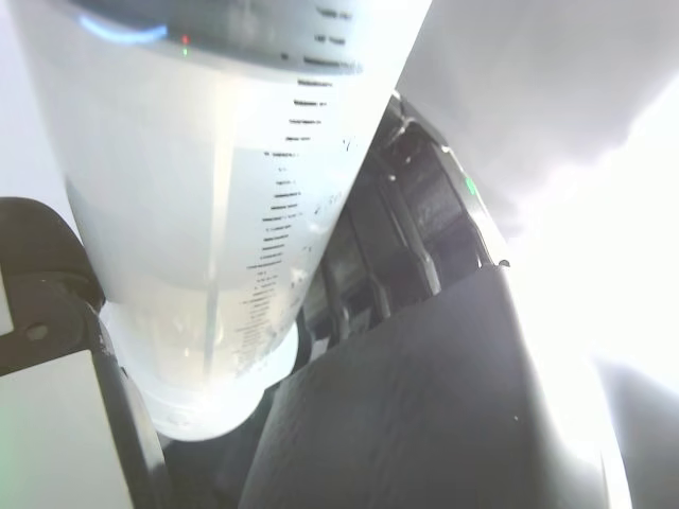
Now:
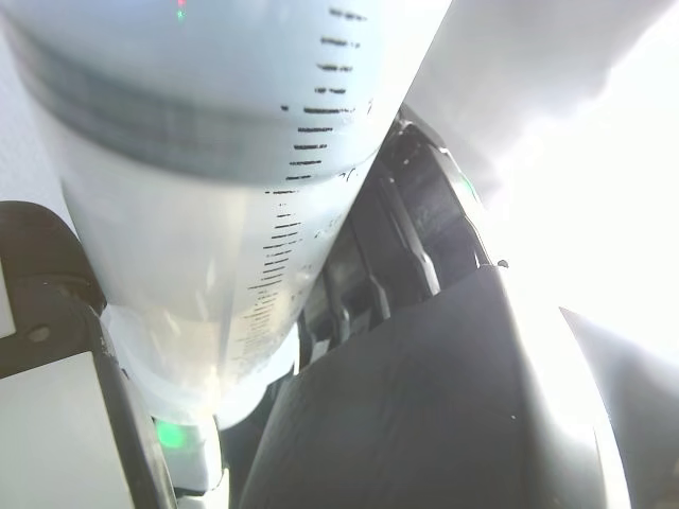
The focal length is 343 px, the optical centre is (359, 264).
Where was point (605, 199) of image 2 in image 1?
[628, 237]
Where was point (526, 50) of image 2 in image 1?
[549, 98]
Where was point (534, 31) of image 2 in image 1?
[557, 81]
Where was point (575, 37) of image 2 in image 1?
[597, 87]
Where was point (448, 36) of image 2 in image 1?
[474, 86]
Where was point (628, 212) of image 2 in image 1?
[652, 249]
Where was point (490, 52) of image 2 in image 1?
[514, 100]
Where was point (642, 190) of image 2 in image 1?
[665, 228]
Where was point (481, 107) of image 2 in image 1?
[504, 150]
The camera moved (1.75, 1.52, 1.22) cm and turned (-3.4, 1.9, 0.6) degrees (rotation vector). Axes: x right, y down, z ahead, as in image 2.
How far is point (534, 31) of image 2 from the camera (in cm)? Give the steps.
Same point in image 1: (557, 81)
Lens distortion: small
Without the rotation = (557, 81) rotated by (3.4, -1.9, -0.6) degrees = (547, 56)
Shift in y = 56 - 31 = 25 px
Pixels from centre = 56 - 264 = -208 px
Depth = (focal length * move down - pixels from centre * move ahead) / shift = (343 * 1.52 - (-208) * 1.22) / 25 = (521.36 - (-253.76)) / 25 = 775.12 / 25 = 31.0 cm
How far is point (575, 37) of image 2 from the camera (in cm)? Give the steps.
Same point in image 1: (597, 87)
Lens distortion: small
Without the rotation = (597, 87) rotated by (3.4, -1.9, -0.6) degrees = (586, 62)
Shift in y = 62 - 37 = 25 px
Pixels from centre = 62 - 264 = -202 px
Depth = (focal length * move down - pixels from centre * move ahead) / shift = (343 * 1.52 - (-202) * 1.22) / 25 = (521.36 - (-246.44)) / 25 = 767.8 / 25 = 30.7 cm
